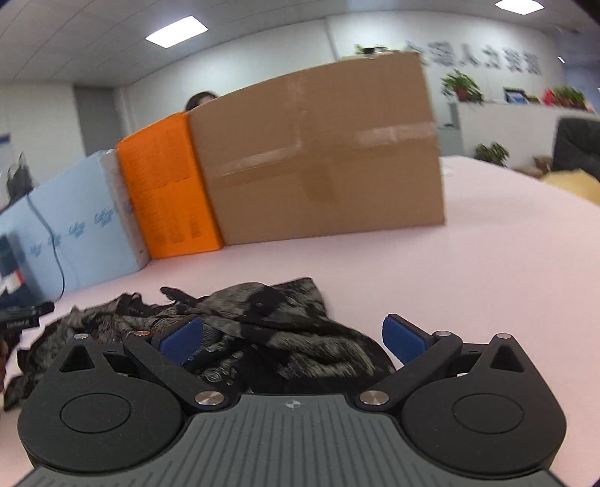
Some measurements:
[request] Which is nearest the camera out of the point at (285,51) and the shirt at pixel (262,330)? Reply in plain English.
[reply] The shirt at pixel (262,330).
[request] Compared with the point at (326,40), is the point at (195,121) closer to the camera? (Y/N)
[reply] Y
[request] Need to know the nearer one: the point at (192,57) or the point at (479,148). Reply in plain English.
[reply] The point at (479,148), I think.
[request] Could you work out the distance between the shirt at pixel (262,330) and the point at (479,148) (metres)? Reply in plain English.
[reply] They're about 2.96m apart.
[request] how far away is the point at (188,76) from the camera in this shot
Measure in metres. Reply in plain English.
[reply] Looks like 3.45m.
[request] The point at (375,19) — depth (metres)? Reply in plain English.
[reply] About 2.95m.
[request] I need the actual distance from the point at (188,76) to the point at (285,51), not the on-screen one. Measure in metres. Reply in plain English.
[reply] My estimate is 1.50m.
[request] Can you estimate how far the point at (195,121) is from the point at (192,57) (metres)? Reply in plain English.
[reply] Around 4.16m, point to point.
